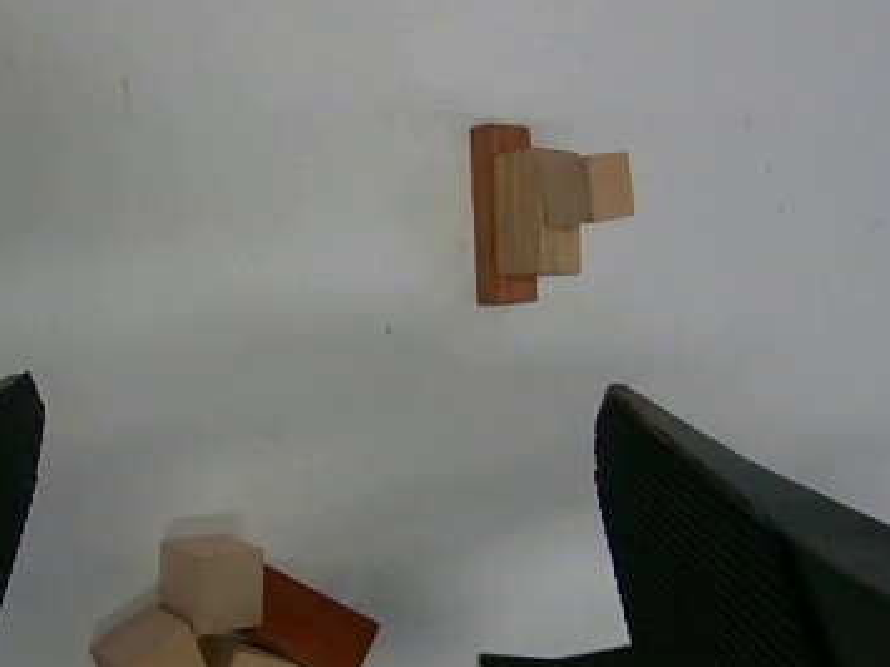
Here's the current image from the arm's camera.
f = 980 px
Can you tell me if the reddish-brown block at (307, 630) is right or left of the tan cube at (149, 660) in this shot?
right
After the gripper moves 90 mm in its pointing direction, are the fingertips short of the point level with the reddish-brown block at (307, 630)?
Nope.
